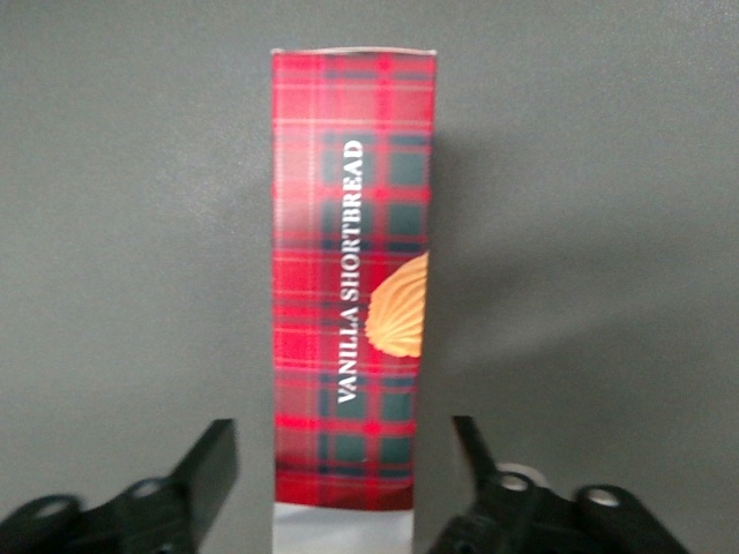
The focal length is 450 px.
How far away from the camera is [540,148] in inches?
7.97

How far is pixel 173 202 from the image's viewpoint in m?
0.217

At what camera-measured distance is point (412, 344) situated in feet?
0.386

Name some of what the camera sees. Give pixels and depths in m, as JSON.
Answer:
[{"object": "box", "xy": [353, 289], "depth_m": 0.116}]

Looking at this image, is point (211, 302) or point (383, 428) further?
point (211, 302)

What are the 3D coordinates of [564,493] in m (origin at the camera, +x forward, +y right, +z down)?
(0.224, 0.096, 0.106)

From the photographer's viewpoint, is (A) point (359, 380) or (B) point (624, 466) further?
(B) point (624, 466)

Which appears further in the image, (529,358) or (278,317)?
(529,358)

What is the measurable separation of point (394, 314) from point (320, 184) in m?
0.038

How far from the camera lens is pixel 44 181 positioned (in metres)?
0.220

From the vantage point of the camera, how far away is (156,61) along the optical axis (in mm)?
209

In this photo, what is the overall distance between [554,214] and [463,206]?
0.138ft

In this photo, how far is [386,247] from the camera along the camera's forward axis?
4.51 inches

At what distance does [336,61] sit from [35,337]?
0.224m

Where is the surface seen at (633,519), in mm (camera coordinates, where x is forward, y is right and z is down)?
(92, 54, 49)

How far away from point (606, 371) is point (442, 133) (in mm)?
137

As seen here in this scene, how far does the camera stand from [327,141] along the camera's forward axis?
0.111 meters

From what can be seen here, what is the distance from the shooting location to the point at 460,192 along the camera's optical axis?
0.208 meters
